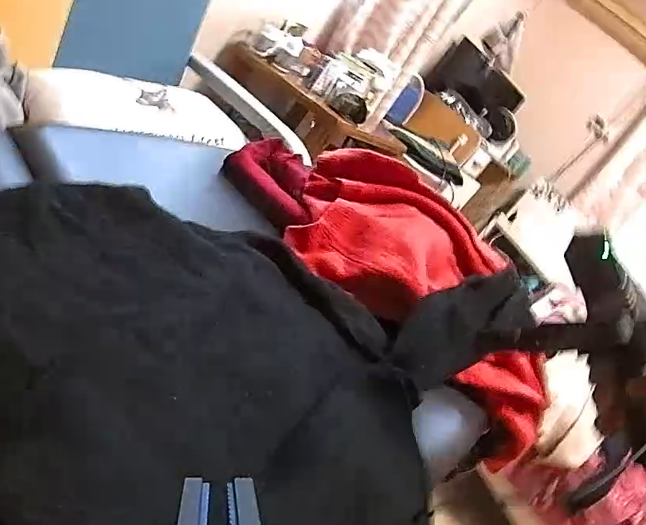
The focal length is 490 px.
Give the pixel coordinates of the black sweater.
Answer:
(68,347)

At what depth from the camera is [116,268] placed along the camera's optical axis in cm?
36.9

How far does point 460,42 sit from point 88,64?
227.5cm

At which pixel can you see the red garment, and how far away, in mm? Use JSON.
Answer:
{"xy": [395, 252], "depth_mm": 634}

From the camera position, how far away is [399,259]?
2.057ft

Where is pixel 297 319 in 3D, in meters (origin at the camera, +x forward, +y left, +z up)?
(0.490, 0.026, -0.057)

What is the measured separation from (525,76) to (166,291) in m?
3.475

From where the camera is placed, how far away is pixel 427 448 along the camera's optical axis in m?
0.512

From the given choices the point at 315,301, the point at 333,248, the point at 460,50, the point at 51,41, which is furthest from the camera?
the point at 460,50

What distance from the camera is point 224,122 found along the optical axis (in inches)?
43.10

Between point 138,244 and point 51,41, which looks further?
point 51,41

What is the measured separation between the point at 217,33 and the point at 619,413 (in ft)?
5.356

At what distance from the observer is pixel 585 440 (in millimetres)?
1222

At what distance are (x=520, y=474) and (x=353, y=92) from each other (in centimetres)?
131.4

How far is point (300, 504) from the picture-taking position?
0.319 meters

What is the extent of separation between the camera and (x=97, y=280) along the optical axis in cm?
34.5

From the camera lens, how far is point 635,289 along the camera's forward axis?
40.2cm

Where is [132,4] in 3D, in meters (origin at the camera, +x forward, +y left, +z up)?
(0.971, 0.396, 0.624)
